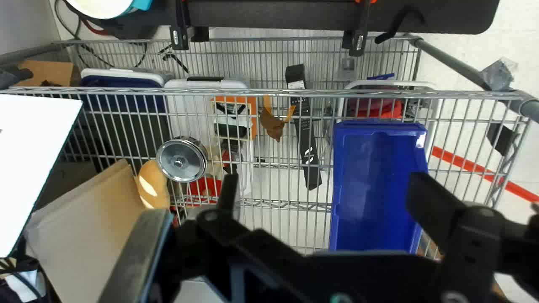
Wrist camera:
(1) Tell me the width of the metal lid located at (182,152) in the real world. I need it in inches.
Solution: 3.9 inches
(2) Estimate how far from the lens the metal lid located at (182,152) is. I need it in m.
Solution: 0.597 meters
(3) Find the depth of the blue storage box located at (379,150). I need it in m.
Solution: 0.540 meters
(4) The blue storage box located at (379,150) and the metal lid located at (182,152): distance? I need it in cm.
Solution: 36.4 centimeters
